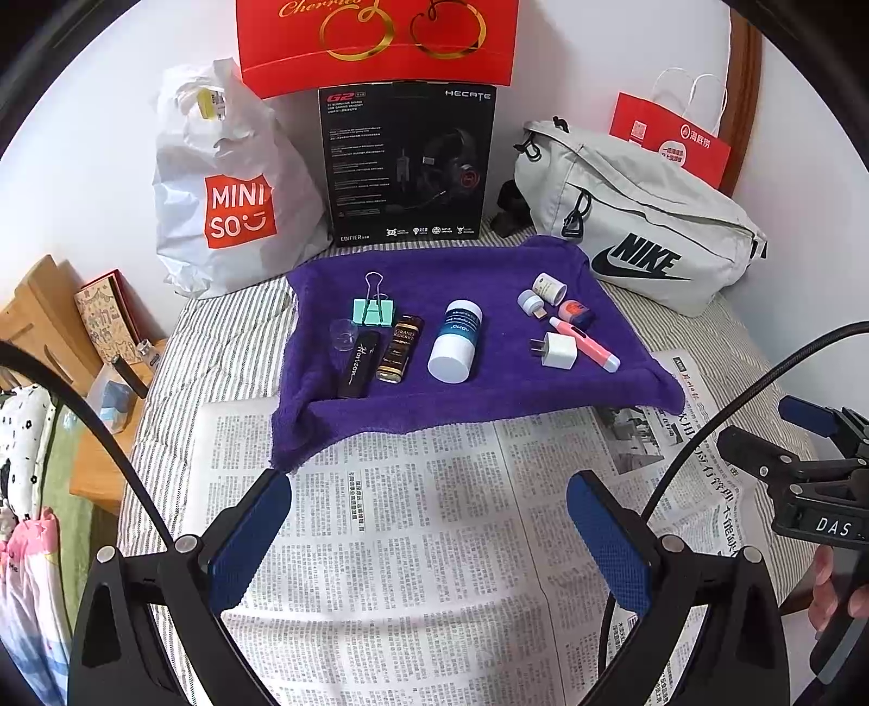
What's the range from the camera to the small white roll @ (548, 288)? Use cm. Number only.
35.2
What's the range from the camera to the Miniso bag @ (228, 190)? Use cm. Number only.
26.9
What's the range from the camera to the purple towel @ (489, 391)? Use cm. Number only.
25.2
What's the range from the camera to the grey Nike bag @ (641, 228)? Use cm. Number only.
32.9
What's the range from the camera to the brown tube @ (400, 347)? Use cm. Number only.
30.7
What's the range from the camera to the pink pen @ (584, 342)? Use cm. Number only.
31.4
